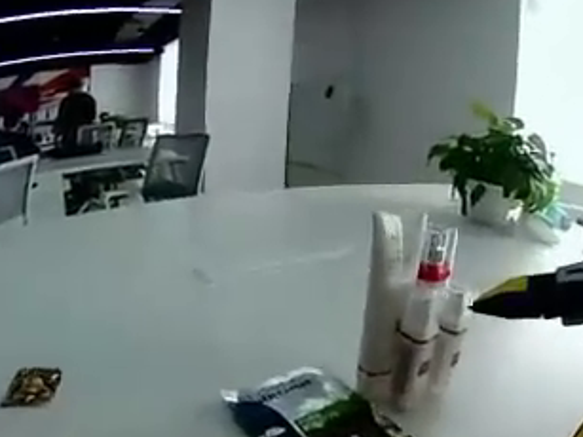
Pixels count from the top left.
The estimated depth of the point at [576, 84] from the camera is 2.0 metres.
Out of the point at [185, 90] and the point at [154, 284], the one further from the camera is the point at [185, 90].
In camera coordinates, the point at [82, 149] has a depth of 3.0 metres.
